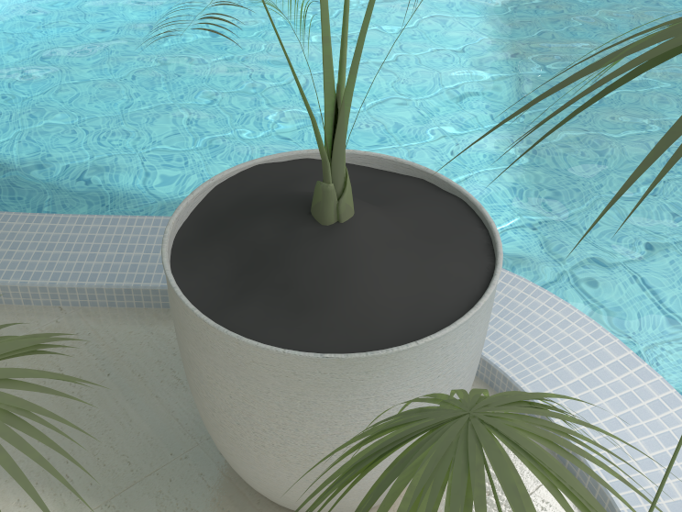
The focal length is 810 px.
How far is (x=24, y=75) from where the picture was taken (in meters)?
4.09

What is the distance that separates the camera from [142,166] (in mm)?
3443

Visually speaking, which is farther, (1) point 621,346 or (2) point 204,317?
(1) point 621,346

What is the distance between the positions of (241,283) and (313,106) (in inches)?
99.1

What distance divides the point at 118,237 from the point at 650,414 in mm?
1587

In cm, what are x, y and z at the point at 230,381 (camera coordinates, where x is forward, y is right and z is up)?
(145, -20, -22)

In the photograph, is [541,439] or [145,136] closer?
[541,439]

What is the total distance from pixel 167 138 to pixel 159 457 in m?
1.99

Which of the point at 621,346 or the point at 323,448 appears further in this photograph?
the point at 621,346

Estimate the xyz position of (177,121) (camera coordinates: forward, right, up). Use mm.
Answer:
(3752, -760, 624)

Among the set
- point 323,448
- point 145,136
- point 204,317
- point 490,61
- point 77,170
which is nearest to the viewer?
point 204,317

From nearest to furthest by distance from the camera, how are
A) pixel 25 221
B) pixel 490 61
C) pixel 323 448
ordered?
1. pixel 323 448
2. pixel 25 221
3. pixel 490 61

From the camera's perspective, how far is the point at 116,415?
206 cm

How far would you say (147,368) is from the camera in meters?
2.18

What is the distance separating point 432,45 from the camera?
14.7 ft

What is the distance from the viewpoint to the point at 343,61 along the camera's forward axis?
138cm

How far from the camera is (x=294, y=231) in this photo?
1.52 metres

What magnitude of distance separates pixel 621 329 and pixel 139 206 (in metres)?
1.85

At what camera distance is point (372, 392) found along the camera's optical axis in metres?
1.40

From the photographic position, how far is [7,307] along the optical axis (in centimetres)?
236

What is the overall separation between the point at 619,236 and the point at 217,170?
5.39 feet

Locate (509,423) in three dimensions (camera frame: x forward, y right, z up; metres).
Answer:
(1.01, 0.21, -0.21)

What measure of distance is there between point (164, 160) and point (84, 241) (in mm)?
1076
